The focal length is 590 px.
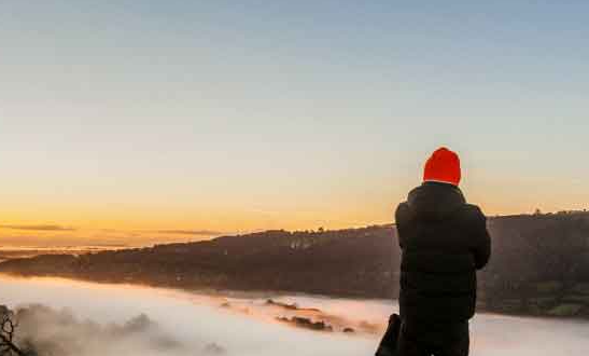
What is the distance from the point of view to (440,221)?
27.4 ft

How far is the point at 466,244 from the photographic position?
8.27 m

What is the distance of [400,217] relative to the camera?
28.8 ft

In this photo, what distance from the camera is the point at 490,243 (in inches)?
350

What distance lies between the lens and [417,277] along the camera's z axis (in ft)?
27.5

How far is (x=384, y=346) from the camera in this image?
8939 mm

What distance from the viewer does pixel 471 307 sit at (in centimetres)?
845

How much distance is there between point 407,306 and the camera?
846 cm

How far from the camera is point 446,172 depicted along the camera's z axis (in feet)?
29.1
